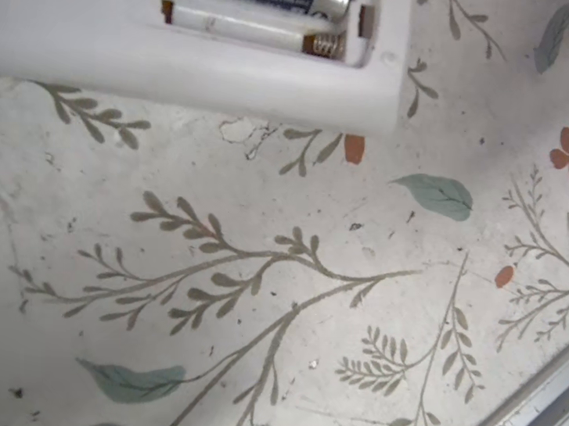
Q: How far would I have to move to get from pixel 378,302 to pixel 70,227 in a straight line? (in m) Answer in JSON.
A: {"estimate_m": 0.093}
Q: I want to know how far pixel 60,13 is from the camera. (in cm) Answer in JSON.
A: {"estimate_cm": 11.7}
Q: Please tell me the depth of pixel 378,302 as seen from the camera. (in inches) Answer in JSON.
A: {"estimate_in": 6.5}
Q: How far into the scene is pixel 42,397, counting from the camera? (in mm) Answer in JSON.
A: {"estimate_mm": 133}
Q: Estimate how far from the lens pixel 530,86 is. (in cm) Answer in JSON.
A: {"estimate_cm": 18.5}
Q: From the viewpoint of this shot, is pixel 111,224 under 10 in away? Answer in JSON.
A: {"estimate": true}
